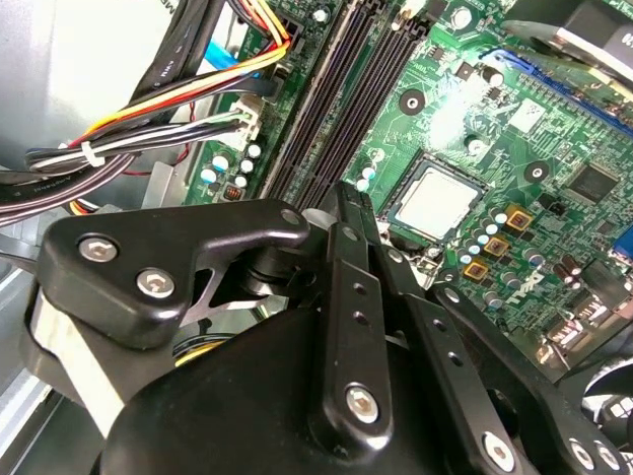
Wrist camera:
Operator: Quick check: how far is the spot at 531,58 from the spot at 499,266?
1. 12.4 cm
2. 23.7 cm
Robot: 1
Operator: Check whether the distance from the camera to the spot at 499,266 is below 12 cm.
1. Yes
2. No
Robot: 2
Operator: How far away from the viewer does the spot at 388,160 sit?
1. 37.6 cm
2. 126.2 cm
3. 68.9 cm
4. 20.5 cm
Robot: 4
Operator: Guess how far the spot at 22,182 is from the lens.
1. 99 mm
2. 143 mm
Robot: 2
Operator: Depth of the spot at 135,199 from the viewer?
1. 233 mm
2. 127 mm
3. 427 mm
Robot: 1
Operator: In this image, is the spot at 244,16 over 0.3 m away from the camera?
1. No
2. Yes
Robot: 1
